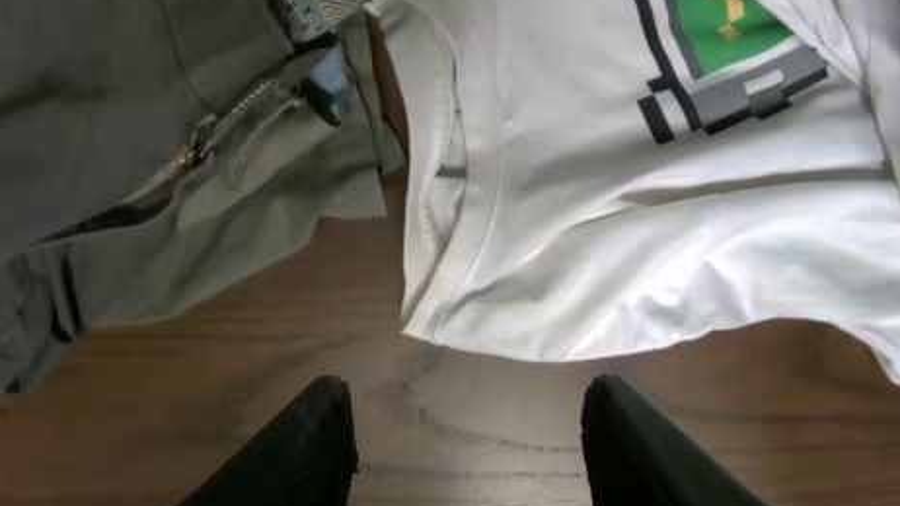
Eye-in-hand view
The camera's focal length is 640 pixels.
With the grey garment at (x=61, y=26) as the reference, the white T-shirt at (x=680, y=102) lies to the right in the picture.
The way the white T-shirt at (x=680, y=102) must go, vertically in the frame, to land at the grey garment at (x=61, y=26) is up.
